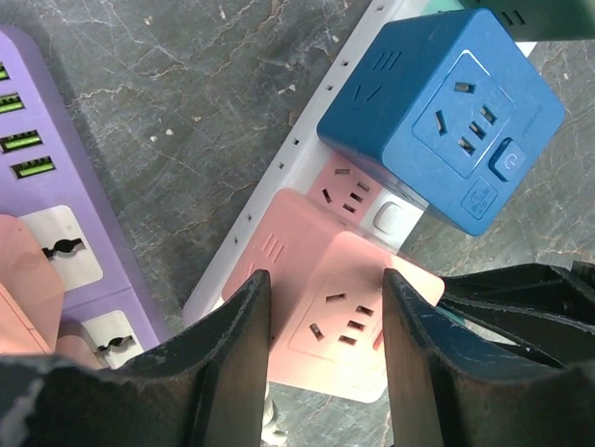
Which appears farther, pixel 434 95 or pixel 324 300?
pixel 434 95

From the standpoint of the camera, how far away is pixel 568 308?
0.600ft

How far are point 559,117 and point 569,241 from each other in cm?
21.2

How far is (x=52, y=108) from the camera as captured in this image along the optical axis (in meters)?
0.16

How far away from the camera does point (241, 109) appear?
0.650 feet

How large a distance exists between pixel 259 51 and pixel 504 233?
20.9 centimetres

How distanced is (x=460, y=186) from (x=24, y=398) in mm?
138

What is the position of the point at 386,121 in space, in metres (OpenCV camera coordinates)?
(0.030, -0.034, 0.139)

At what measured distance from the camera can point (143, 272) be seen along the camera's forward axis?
8.31 inches

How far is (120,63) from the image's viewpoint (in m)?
0.18

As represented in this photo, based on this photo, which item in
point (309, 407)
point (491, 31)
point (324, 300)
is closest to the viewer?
point (309, 407)

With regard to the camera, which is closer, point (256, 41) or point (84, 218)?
point (84, 218)

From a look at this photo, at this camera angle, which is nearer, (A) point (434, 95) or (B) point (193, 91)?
(A) point (434, 95)

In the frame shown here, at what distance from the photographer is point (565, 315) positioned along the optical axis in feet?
0.60

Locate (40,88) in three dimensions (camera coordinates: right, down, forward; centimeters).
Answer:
(-8.7, -4.6, 15.0)

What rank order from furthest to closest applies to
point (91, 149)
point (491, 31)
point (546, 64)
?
point (546, 64) → point (91, 149) → point (491, 31)

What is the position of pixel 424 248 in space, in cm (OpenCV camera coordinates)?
(8.4, 1.6, 26.7)

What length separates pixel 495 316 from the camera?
183 mm

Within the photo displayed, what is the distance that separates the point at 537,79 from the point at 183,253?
173 mm

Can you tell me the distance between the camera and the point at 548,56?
24.5 centimetres

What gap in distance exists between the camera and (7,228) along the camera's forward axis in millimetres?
151

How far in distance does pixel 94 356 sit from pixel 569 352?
194 millimetres

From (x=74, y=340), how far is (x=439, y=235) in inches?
8.20
